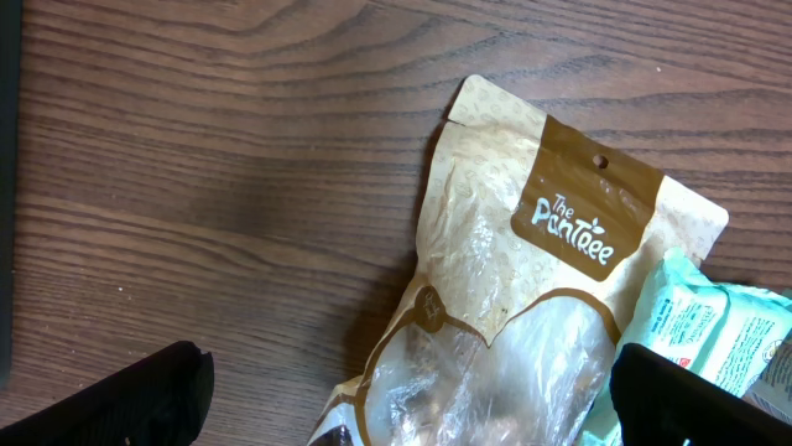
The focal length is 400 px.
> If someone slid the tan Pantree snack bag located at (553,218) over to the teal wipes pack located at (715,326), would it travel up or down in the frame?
down
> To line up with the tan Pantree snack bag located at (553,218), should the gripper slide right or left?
right
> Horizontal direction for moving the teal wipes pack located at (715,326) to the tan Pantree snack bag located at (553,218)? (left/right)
left
